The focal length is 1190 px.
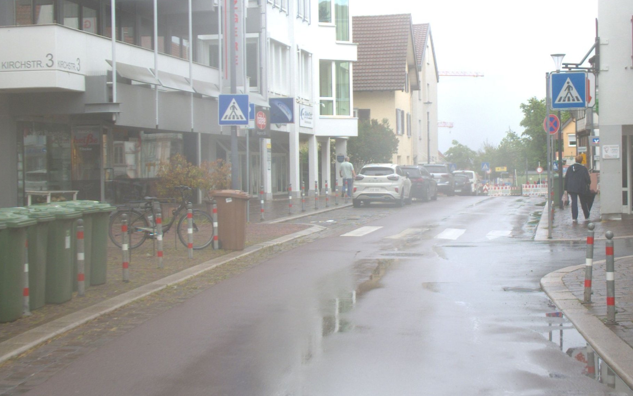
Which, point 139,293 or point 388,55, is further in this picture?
point 388,55

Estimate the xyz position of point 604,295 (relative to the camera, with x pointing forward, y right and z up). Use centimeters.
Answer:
(1342, 325, -110)

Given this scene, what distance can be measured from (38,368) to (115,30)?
26.0 m

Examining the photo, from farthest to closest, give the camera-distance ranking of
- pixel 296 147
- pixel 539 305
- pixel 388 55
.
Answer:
pixel 388 55 > pixel 296 147 > pixel 539 305

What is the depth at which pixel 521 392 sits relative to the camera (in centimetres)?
838

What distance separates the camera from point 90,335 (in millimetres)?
10890

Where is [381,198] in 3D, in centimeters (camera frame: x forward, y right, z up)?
(4148, 227, -3)

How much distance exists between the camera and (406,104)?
240 ft

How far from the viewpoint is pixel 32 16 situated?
1238 inches

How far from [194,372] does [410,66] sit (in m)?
64.9

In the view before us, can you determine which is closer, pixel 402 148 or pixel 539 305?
pixel 539 305

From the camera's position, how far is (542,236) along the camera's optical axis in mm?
26701

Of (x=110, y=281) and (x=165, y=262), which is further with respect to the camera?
(x=165, y=262)

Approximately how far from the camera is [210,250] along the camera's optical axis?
20976mm

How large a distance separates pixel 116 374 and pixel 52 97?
20184mm

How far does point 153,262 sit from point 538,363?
9.94 m

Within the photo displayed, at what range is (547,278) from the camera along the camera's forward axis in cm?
1673

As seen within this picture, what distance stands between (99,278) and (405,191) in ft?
88.7

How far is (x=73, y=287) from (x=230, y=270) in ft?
16.7

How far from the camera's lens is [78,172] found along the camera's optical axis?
31358mm

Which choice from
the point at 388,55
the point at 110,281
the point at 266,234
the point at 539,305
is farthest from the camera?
the point at 388,55

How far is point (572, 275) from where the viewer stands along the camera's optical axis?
16.6 meters

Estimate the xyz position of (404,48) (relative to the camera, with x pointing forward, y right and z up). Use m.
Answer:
(74.08, 5.49, 9.26)
